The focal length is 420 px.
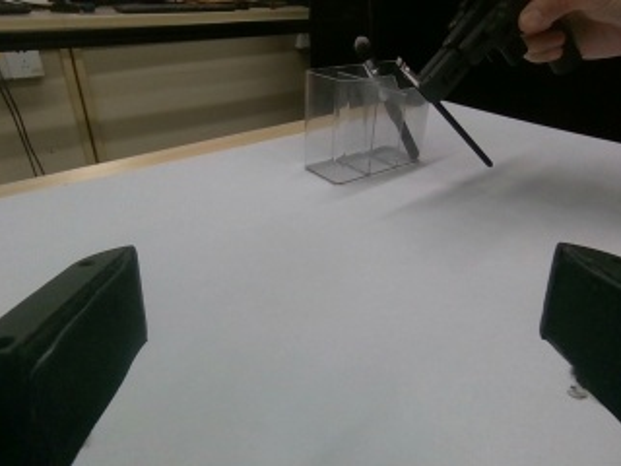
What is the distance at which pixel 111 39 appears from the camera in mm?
1005

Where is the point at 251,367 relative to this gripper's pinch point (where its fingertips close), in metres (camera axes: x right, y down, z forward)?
(-0.038, 0.063, 0.107)

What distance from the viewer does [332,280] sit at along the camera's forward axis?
0.287 meters

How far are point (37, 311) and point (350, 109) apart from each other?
0.354 meters

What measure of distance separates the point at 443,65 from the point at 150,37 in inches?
37.84

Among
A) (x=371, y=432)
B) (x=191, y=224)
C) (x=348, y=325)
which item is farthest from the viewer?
(x=191, y=224)

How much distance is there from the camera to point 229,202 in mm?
379

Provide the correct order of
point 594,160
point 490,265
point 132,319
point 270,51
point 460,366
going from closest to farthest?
point 132,319, point 460,366, point 490,265, point 594,160, point 270,51

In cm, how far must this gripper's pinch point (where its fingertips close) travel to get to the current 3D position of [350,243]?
21.6

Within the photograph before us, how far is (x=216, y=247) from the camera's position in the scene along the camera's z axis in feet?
1.040

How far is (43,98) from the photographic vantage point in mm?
1271

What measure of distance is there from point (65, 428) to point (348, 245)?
10.71 inches

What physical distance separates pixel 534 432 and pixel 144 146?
1608mm

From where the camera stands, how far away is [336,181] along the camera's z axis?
42.0 centimetres

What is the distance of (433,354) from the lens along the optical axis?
23.4 cm

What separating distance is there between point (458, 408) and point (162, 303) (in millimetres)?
179

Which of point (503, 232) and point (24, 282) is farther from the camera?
point (503, 232)

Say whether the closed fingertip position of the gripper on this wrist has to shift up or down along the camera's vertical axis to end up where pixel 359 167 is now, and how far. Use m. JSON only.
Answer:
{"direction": "up", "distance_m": 0.073}

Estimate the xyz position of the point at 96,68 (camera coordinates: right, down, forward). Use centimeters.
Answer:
(-69.6, -53.2, 134.4)

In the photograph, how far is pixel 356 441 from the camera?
187 millimetres

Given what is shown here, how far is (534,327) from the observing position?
25.4 cm

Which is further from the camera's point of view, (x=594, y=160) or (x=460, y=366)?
(x=594, y=160)

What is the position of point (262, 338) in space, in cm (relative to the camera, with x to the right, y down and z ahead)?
(-2.7, 6.0, 23.8)

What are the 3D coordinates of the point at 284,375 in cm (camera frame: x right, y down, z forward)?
(-1.4, 7.4, 21.7)

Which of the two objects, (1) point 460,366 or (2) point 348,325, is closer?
(1) point 460,366

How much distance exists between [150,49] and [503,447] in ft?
5.179

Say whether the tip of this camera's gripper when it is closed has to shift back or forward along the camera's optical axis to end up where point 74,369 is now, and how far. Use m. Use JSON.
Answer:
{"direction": "back", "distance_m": 0.050}
